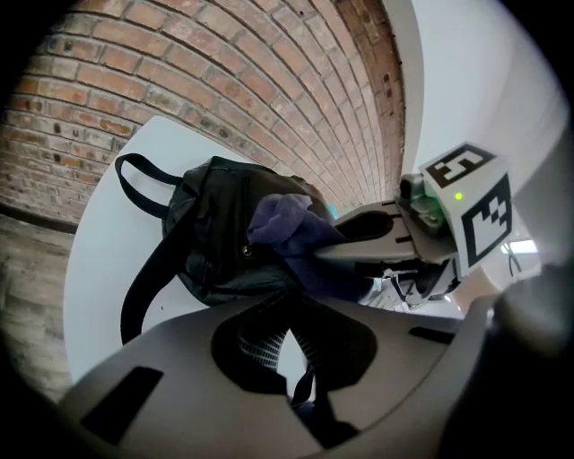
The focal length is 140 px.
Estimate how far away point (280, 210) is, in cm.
13.3
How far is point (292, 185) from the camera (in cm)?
27.6
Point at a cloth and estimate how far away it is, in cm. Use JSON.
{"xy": [283, 223], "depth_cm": 12.8}
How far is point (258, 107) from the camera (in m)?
0.321
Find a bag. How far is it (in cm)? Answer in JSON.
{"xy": [204, 247], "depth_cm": 13.6}
